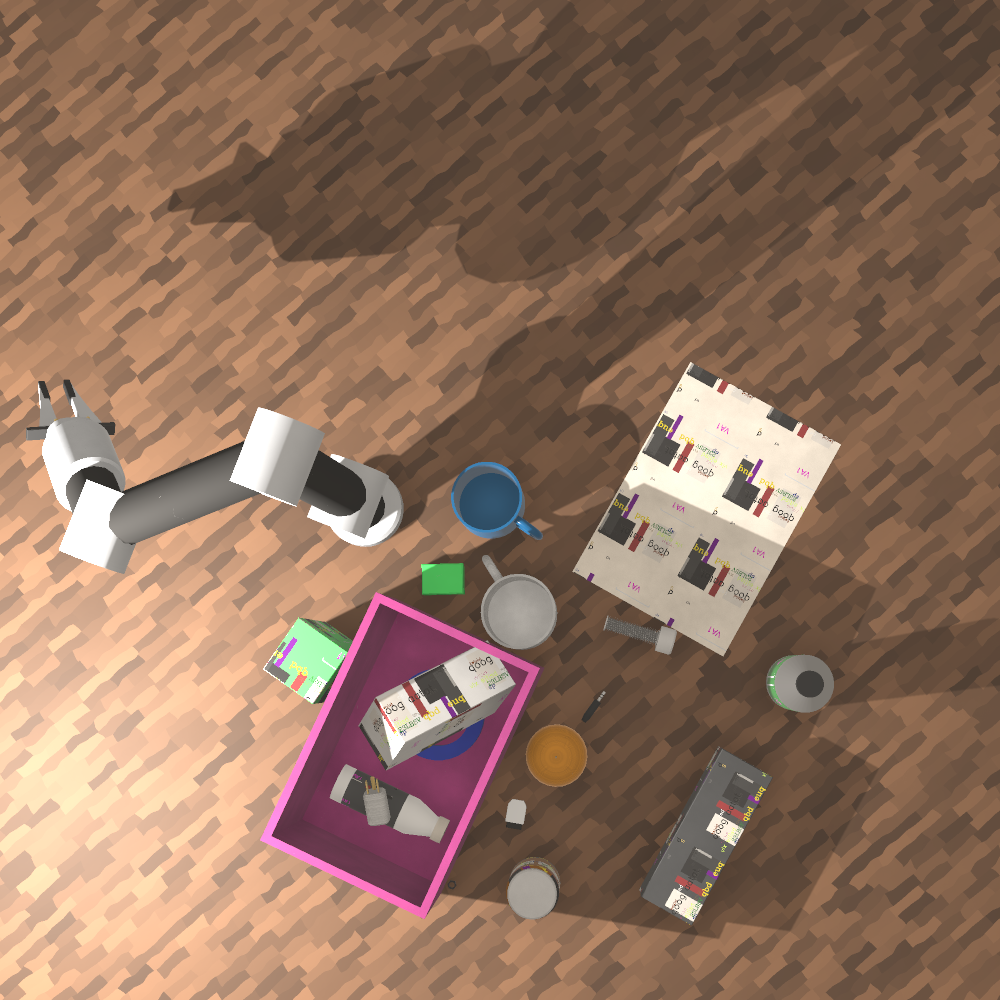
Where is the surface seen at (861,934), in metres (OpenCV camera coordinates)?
(0.432, 0.519, 2.167)

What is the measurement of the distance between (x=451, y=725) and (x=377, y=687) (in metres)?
0.159

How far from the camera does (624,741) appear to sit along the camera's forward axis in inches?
86.67

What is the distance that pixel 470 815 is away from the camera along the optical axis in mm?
1984

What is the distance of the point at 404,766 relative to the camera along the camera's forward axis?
2209 millimetres

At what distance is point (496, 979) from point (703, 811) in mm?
329

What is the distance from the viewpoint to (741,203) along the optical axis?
225.4 centimetres

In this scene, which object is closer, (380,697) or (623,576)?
(380,697)

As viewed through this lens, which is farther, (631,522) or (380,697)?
(631,522)

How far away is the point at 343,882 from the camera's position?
220.2 centimetres

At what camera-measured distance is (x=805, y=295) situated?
224.0cm

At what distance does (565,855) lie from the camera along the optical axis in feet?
7.194

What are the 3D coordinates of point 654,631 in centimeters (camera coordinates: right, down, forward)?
(18.7, 15.9, 219.3)

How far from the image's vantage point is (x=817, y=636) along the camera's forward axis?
7.223ft

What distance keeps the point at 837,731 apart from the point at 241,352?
86.8cm

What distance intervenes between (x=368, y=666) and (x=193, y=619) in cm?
23.7
